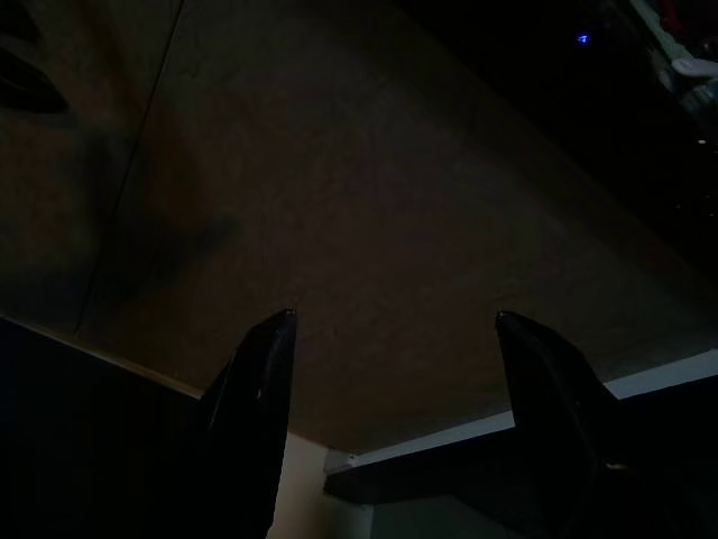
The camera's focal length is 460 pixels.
how far away is the spot at pixel [436, 421] from the camera in this shot
It's roughly 26.6 inches from the lens.
So how far is the spot at pixel [436, 421] from the spot at pixel [246, 219]?
Roughly 16.9 inches.
depth from camera for the spot at pixel [304, 55]
Approximately 12.3 inches.
Figure out the depth difference between the spot at pixel [202, 310] and the closer spot at pixel [202, 222]
Roughly 4.8 inches farther from the camera.
Where along the depth axis is the spot at pixel [629, 339], counting from the camera?
17.6 inches, roughly.
What is the distance between the spot at pixel [629, 339] and the spot at pixel [202, 222], measured point to point?
My estimate is 17.4 inches.
Let me know the depth of the spot at pixel [415, 237].
Estimated at 16.2 inches.
Taking depth into account, what's the distance between the spot at pixel [202, 310] and the spot at pixel [415, 237]?
~12.3 inches
